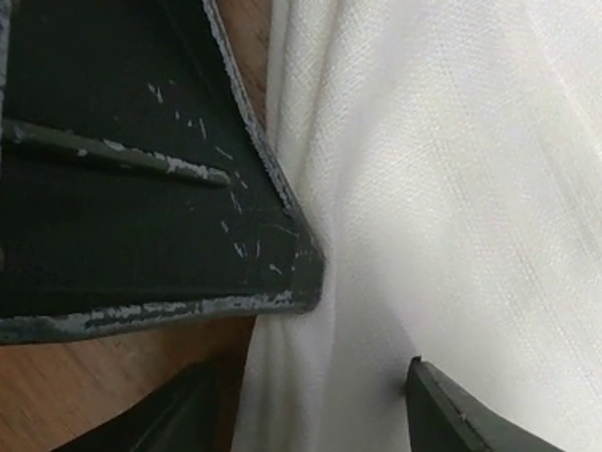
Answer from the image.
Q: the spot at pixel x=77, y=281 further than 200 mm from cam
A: No.
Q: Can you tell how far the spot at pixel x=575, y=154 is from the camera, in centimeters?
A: Around 14.9 cm.
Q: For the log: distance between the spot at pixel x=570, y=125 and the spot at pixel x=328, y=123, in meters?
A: Around 0.057 m.
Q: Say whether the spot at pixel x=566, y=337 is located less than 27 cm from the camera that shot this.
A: Yes.
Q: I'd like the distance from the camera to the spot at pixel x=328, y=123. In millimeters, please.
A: Around 147 mm.
